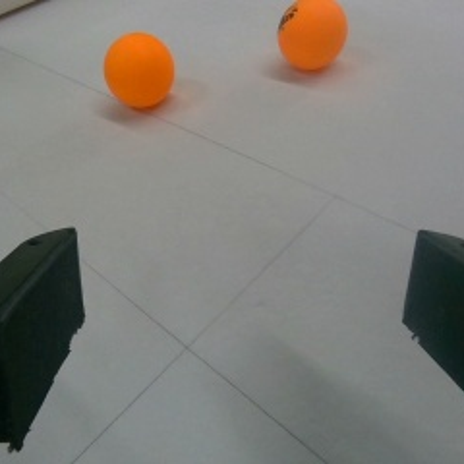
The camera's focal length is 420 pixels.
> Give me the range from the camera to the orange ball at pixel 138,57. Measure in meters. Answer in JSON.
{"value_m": 0.222}
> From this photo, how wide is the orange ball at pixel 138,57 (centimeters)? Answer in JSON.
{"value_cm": 3.7}
